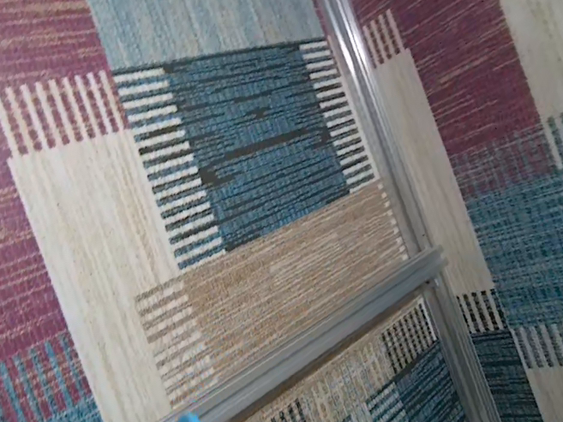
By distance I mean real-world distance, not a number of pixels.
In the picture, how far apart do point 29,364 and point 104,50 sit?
1.034ft

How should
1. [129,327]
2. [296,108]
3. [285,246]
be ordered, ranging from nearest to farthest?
[129,327]
[285,246]
[296,108]

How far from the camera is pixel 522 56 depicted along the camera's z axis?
2.524 ft

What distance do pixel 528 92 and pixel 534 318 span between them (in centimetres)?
29.5

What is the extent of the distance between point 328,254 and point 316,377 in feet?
0.518

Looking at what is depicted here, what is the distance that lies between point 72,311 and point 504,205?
59.5 centimetres

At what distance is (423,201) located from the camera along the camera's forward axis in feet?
2.990

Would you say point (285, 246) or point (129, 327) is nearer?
point (129, 327)

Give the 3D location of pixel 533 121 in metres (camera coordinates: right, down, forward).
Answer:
(0.312, -0.101, 0.779)

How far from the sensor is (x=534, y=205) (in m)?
0.806

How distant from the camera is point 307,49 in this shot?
33.78 inches

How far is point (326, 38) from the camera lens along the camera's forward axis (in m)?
0.898

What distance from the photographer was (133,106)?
2.041 feet

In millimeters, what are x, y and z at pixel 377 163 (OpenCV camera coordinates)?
(139, -63, 910)

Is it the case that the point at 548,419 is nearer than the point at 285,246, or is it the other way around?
the point at 285,246

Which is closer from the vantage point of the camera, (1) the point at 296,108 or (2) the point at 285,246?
(2) the point at 285,246

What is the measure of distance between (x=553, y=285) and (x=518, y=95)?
0.244 metres

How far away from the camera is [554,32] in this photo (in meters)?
0.740

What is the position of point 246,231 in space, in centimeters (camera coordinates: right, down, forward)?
(-4.8, 2.6, 69.9)

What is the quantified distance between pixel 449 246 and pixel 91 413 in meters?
0.592

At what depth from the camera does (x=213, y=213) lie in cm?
67.0

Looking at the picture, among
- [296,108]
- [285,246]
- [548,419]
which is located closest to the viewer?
[285,246]

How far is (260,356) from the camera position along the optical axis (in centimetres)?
67.6
